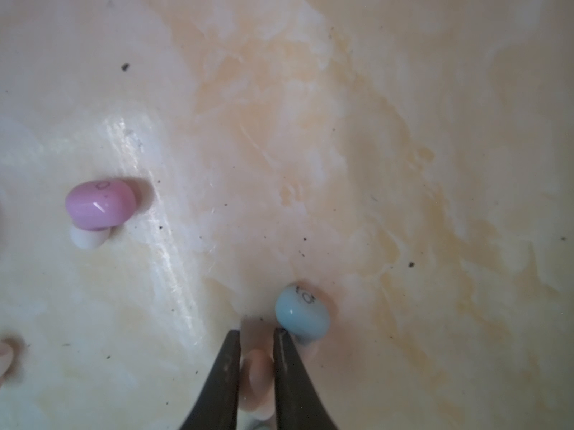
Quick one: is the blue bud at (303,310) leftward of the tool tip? No.
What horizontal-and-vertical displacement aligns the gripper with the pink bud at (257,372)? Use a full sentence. The horizontal and vertical correction to target the pink bud at (257,372) is 0.0 centimetres right and 0.4 centimetres down.
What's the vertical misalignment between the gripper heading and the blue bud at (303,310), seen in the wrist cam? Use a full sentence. The up/down offset of the blue bud at (303,310) from the tool axis, in the tool frame, is 1.6 centimetres up.
